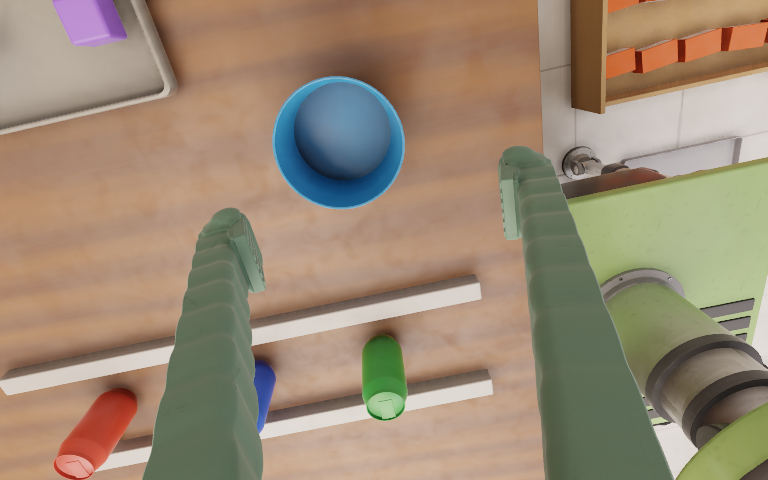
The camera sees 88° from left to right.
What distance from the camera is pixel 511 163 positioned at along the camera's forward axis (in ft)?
0.67

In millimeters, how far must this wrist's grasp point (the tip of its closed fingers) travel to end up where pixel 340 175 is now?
152

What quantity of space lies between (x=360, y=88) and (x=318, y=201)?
0.350 feet

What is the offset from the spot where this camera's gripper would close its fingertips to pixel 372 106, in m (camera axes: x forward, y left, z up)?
(0.118, 0.005, 0.100)

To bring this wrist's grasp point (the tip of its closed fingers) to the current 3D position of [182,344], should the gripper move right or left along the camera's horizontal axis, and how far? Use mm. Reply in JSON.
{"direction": "left", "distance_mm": 56}

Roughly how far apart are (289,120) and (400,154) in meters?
0.10

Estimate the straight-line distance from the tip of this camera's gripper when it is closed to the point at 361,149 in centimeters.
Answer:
14.9

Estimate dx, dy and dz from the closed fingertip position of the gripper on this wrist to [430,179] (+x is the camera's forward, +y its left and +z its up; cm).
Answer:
(15.7, -5.0, 4.2)

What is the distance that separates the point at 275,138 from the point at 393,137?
4.00 inches

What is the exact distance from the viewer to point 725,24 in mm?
1031

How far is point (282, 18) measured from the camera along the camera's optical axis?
1.075 ft

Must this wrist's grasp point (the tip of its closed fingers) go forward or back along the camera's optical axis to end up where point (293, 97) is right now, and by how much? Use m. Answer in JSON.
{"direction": "forward", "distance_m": 0.059}

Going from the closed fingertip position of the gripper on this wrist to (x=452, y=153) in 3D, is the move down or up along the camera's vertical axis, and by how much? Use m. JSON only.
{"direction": "up", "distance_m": 0.065}

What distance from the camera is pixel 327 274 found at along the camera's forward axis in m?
0.43

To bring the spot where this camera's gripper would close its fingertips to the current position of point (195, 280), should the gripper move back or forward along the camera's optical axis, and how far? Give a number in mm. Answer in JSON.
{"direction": "back", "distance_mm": 73}

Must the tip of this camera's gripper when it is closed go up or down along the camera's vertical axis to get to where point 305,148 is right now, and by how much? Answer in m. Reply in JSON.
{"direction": "up", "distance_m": 0.066}

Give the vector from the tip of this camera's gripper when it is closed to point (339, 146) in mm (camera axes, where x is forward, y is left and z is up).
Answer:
(131, 36, 68)

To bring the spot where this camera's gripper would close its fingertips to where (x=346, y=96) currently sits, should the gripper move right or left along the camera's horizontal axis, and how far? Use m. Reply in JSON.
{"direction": "left", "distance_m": 0.028}

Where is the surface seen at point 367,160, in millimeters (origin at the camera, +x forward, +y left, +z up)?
(370, 15, 74)

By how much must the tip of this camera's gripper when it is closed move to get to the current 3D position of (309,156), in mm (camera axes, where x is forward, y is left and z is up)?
(133, 63, 59)
